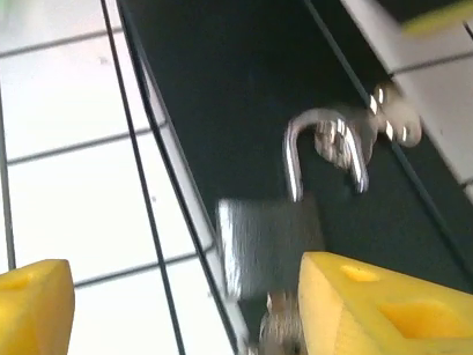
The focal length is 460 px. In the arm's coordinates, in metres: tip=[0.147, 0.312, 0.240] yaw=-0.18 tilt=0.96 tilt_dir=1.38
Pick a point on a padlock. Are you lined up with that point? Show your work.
Padlock: pixel (267, 238)
Going straight down, the gripper lands at: (180, 334)
Offset right in the image ≈ 0.025 m
Offset up in the image ≈ 0.017 m
Image right, in the arm's axes = (cos(yaw), sin(yaw)) = (cos(-0.18), sin(-0.18)) = (0.984, -0.179)
Image up, in the arm's axes = (-sin(yaw), cos(yaw)) = (0.179, 0.984)
Move = offset right × image right + offset up × image up = 0.025 × (0.984, -0.179) + 0.017 × (0.179, 0.984) = (0.028, 0.012) m
Target = tip + move = (0.147, 0.312) + (0.028, 0.012) = (0.175, 0.324) m
Length of the move = √(0.028² + 0.012²) = 0.030 m
Lined up (within 0.02 m)? 0.030 ≥ 0.02, so no
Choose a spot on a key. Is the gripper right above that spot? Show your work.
Key: pixel (278, 342)
Going straight down, the gripper lands at: (180, 334)
Offset right in the image ≈ 0.026 m
Offset up in the image ≈ -0.011 m
Image right, in the arm's axes = (cos(yaw), sin(yaw)) = (cos(-0.18), sin(-0.18)) = (0.984, -0.179)
Image up, in the arm's axes = (-sin(yaw), cos(yaw)) = (0.179, 0.984)
Move = offset right × image right + offset up × image up = 0.026 × (0.984, -0.179) + (-0.011) × (0.179, 0.984) = (0.024, -0.015) m
Target = tip + move = (0.147, 0.312) + (0.024, -0.015) = (0.171, 0.297) m
Length of the move = √(0.024² + (-0.015)²) = 0.028 m
Lined up (within 0.02 m)? 0.028 ≥ 0.02, so no
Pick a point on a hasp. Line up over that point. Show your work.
Hasp: pixel (389, 124)
Going straight down, the gripper lands at: (180, 334)
Offset right in the image ≈ 0.073 m
Offset up in the image ≈ 0.057 m
Image right, in the arm's axes = (cos(yaw), sin(yaw)) = (cos(-0.18), sin(-0.18)) = (0.984, -0.179)
Image up, in the arm's axes = (-sin(yaw), cos(yaw)) = (0.179, 0.984)
Move = offset right × image right + offset up × image up = 0.073 × (0.984, -0.179) + 0.057 × (0.179, 0.984) = (0.082, 0.043) m
Target = tip + move = (0.147, 0.312) + (0.082, 0.043) = (0.229, 0.355) m
Length of the move = √(0.082² + 0.043²) = 0.093 m
Lined up to begin with (within 0.02 m)? 0.093 ≥ 0.02, so no
